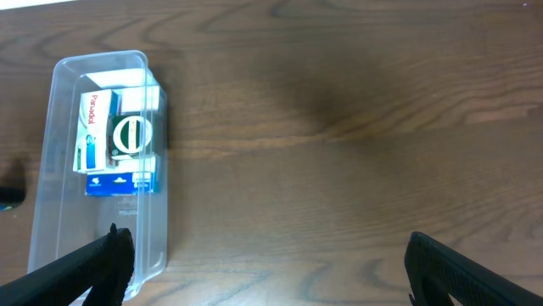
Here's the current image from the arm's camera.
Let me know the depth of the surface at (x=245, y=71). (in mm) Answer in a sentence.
The surface at (x=245, y=71) is at a depth of 476 mm.
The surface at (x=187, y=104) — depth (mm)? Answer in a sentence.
The surface at (x=187, y=104) is at a depth of 465 mm.
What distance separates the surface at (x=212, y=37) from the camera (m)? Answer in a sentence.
Looking through the camera, the surface at (x=212, y=37) is about 0.50 m away.
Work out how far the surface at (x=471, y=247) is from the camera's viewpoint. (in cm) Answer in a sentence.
The depth of the surface at (x=471, y=247) is 39 cm.
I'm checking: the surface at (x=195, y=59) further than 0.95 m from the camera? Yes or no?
no
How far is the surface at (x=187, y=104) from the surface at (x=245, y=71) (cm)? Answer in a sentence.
The distance separating the surface at (x=187, y=104) and the surface at (x=245, y=71) is roughly 11 cm.
